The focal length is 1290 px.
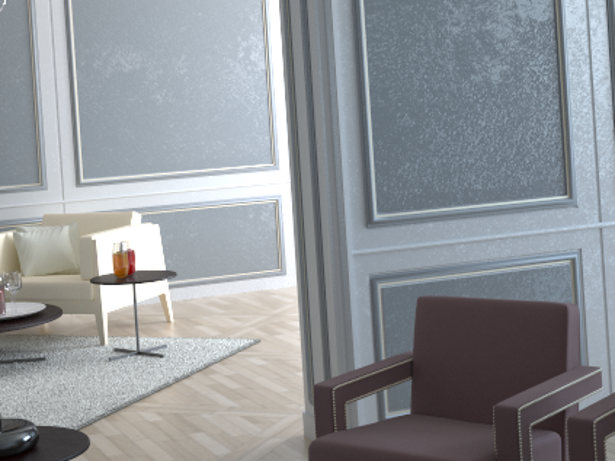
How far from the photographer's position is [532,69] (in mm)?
4499

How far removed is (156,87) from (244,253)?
3.84ft

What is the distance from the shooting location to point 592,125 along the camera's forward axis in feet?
15.1

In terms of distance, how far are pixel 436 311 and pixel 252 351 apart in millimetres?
2771

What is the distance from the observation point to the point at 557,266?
4.59 m

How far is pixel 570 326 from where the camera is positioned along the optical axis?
3284mm

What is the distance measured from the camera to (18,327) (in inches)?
229

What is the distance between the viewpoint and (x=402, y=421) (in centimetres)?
336

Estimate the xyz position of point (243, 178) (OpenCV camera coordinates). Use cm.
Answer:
(-40, -33, 798)

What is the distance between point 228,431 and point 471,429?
1644 mm

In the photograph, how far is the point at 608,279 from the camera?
468cm

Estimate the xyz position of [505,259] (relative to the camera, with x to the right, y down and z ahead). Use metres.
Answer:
(0.68, 0.10, 4.51)

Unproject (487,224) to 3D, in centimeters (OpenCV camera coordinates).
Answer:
(62, -2, 447)

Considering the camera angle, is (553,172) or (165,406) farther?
(165,406)

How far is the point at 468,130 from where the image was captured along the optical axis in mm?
4414

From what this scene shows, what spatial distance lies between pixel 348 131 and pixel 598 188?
3.29 feet

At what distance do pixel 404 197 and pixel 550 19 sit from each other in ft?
2.75

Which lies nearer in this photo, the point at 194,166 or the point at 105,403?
the point at 105,403

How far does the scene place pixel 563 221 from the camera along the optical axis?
459 cm

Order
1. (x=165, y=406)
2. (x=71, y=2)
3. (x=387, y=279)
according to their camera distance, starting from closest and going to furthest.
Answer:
(x=387, y=279), (x=165, y=406), (x=71, y=2)

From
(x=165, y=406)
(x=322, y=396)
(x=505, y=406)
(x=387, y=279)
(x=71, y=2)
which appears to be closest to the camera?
(x=505, y=406)

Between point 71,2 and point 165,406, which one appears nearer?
point 165,406

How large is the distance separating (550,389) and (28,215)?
4.93m
